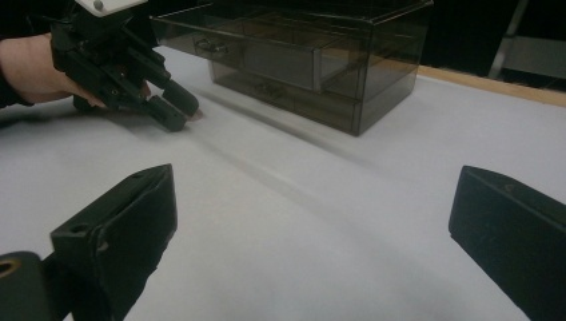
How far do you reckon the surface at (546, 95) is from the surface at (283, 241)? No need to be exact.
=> The distance is about 40 cm.
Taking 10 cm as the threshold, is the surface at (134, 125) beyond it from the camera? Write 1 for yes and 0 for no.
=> 1
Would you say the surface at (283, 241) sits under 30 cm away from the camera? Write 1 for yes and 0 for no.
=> 1
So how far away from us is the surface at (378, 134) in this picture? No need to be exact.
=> Depth: 29 cm.
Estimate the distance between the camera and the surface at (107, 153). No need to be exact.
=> Its depth is about 28 cm.
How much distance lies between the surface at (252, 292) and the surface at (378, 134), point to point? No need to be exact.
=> Best guess: 19 cm.
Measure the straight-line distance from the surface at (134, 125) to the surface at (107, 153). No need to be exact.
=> It comes to 5 cm.
